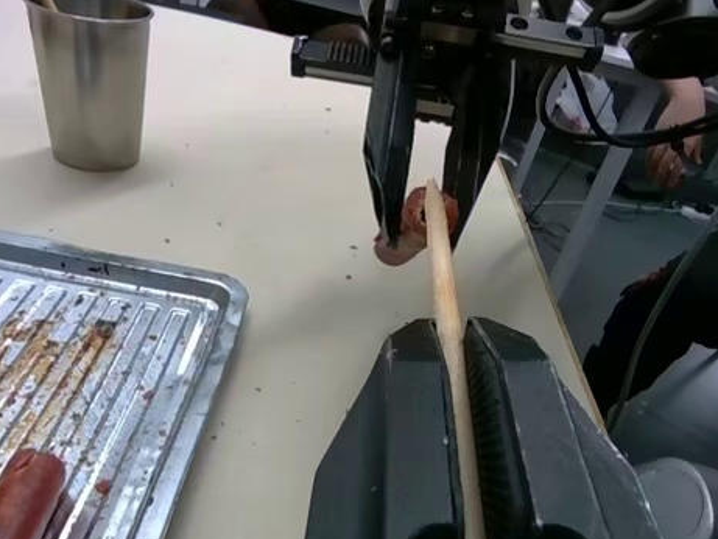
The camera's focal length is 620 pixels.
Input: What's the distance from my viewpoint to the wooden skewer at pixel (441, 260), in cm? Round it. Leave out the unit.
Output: 13
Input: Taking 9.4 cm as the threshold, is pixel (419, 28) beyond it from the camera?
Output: Yes.
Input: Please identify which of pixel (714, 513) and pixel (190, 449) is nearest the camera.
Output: pixel (190, 449)
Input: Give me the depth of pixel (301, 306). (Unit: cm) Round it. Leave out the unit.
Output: 29
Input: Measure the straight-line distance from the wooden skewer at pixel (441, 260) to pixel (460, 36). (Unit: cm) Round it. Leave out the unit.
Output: 11
